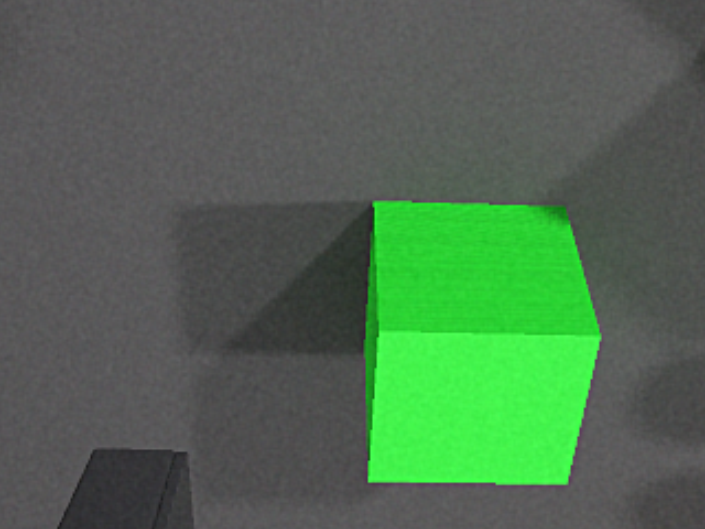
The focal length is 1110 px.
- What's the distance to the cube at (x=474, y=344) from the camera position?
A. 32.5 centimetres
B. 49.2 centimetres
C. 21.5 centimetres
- C
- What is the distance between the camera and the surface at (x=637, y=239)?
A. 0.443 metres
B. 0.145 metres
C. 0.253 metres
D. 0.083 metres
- C
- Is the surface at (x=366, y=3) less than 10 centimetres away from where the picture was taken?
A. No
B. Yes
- A
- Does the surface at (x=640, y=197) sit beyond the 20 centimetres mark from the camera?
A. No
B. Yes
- B
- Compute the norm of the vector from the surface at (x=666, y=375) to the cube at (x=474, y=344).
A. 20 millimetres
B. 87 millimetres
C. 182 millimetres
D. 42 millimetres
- B
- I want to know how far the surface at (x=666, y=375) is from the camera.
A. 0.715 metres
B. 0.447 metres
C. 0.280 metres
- C
